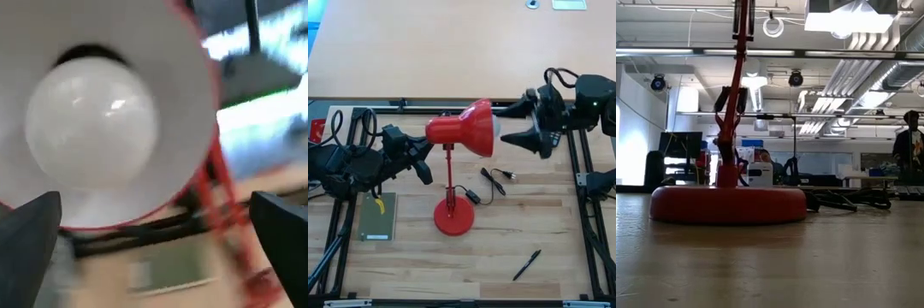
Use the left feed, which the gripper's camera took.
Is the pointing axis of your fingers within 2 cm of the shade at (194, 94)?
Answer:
no
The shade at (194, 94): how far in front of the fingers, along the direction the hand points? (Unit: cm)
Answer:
Approx. 7.3 cm.
